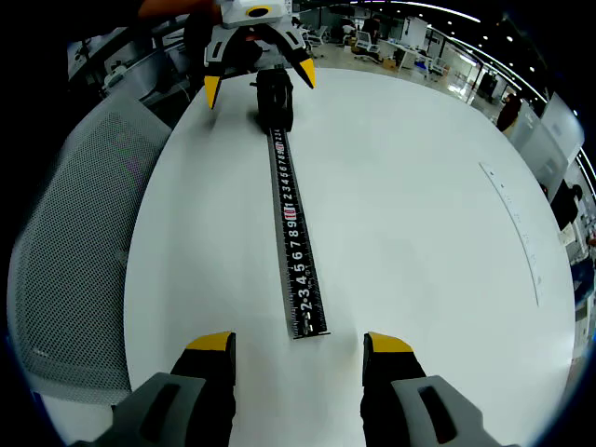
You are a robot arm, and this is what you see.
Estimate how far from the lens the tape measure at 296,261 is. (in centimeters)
15.7 cm
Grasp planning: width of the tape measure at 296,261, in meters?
0.026 m
